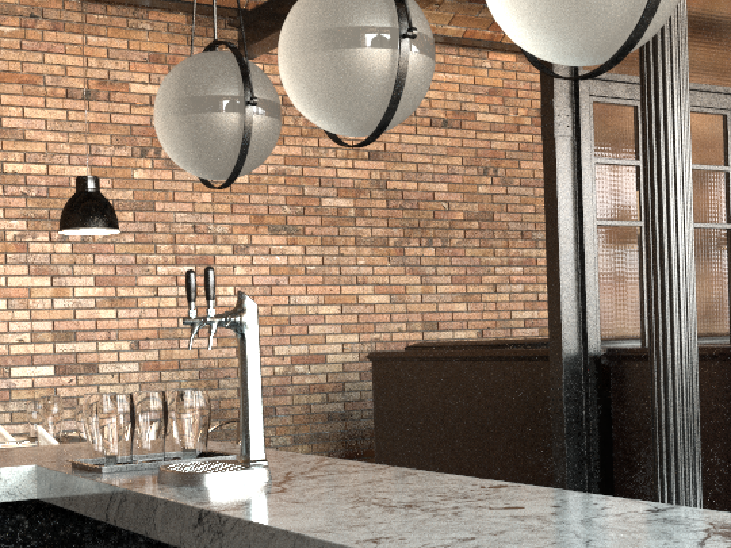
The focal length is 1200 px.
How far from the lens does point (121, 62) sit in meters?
8.17

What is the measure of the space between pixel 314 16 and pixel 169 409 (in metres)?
1.48

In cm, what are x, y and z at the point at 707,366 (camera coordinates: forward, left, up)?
(512, -147, -40)

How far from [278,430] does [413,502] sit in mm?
6222

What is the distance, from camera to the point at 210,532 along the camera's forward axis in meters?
2.44

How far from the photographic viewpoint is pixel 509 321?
9.70 metres

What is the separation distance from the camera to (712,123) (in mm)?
6295

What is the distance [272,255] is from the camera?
8668 millimetres

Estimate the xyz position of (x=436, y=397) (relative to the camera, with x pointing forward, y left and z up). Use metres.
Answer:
(6.90, -0.41, -0.71)

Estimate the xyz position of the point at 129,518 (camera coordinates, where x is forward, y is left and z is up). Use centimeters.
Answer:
(285, 57, -59)

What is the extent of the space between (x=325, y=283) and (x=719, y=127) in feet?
11.2

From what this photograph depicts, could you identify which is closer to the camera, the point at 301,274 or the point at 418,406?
the point at 418,406

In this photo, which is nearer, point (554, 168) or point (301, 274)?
point (554, 168)

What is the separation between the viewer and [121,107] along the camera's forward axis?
815 centimetres

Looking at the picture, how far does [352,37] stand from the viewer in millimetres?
2446

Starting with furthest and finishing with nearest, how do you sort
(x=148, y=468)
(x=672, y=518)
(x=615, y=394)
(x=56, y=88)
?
(x=56, y=88) → (x=615, y=394) → (x=148, y=468) → (x=672, y=518)

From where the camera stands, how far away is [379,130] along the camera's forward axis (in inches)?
99.7

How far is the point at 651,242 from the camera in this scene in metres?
4.96

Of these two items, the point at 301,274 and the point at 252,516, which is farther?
the point at 301,274

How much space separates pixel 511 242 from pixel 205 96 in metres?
6.86

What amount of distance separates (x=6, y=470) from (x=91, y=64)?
5.02m

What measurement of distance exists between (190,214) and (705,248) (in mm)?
3664

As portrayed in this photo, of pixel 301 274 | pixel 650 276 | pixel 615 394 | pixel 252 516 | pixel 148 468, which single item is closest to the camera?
pixel 252 516
